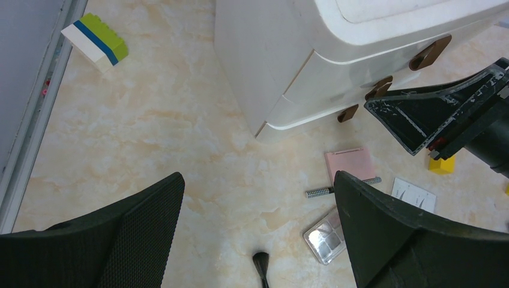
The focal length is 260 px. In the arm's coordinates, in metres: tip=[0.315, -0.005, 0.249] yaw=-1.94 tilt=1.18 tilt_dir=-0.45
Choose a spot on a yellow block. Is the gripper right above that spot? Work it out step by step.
Yellow block: at (440, 166)
Where the gripper would land: (226, 205)
Error right in the image ≈ 0.346 m
Error up in the image ≈ 0.067 m
Image right, in the arm's axes = (cos(yaw), sin(yaw)) = (cos(-1.94), sin(-1.94)) = (-0.361, -0.933)
Image up, in the arm's axes = (-sin(yaw), cos(yaw)) = (0.933, -0.361)
Move = error right · image right + error up · image up = 0.346 · (-0.361, -0.933) + 0.067 · (0.933, -0.361) = (-0.062, -0.347) m
New position = tip + move = (0.315, -0.005) + (-0.062, -0.347) = (0.253, -0.352) m
Length of the move = √((-0.062)² + (-0.347)²) = 0.352 m
Lined up (within 0.02 m)? 0.352 ≥ 0.02, so no
